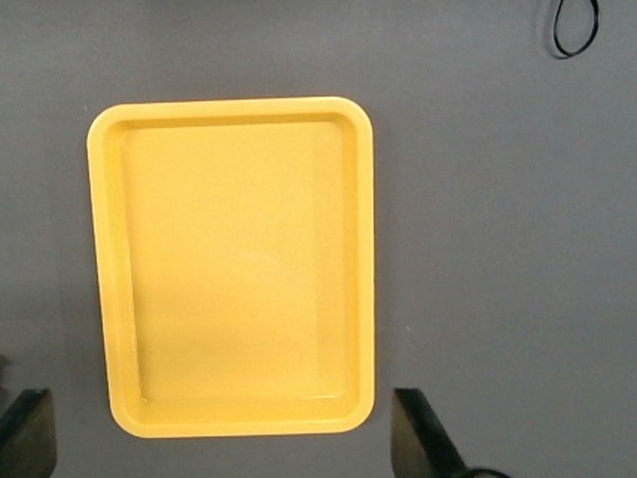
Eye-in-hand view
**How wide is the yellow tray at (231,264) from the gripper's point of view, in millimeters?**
about 267 mm

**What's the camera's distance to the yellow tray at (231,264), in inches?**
about 23 in

